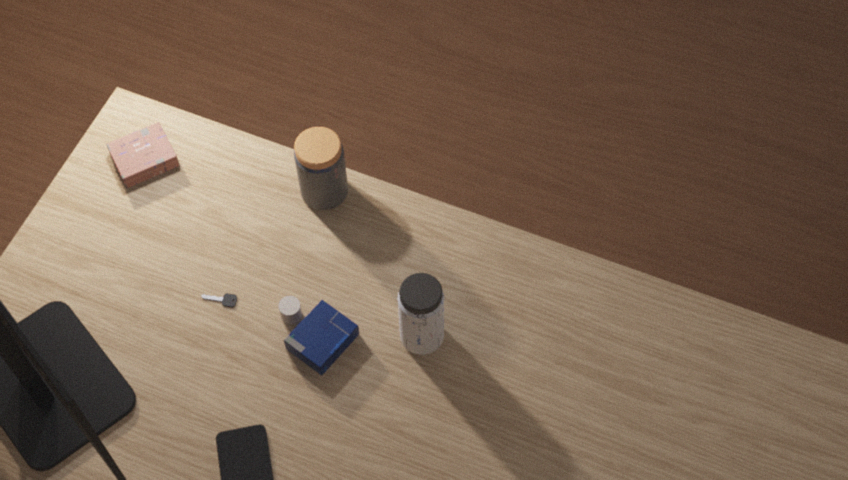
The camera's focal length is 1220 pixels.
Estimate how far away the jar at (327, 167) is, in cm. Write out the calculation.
Real size ~ 7.1 cm
Edge pixels: (297, 171), (345, 165)
Apparent size = sqrt((345 - 297)**2 + (171 - 165)**2) = 48 px
Depth = focal length * real size / apparent size = 1220 * 7.1 / 48 = 180.5 cm
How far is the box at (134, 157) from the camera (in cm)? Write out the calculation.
Real size ~ 8.8 cm
Edge pixels: (116, 166), (169, 143)
Apparent size = sqrt((169 - 116)**2 + (166 - 143)**2) = 58 px
Depth = focal length * real size / apparent size = 1220 * 8.8 / 58 = 185.1 cm
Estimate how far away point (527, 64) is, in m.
2.950
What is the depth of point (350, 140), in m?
2.843
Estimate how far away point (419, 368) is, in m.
1.718
